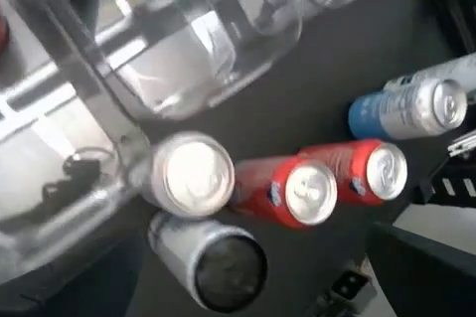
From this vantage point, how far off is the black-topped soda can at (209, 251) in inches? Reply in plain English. The camera's distance to the black-topped soda can at (209, 251) comes out to 8.1 in.
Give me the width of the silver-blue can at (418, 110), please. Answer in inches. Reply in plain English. The silver-blue can at (418, 110) has a width of 2.4 in.
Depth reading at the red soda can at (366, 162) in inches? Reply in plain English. The photo places the red soda can at (366, 162) at a depth of 11.9 in.
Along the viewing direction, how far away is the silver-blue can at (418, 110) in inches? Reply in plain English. The depth of the silver-blue can at (418, 110) is 13.7 in.
